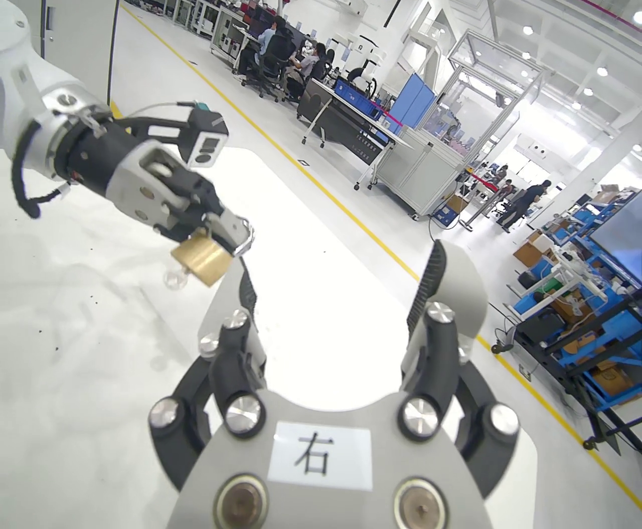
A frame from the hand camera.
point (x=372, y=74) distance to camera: 3.61 meters.
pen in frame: No.
